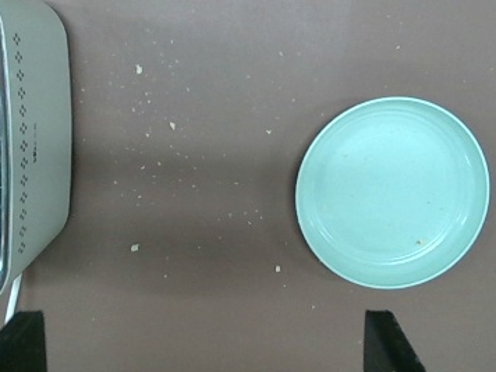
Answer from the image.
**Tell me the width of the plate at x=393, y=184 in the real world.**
roughly 19.8 cm

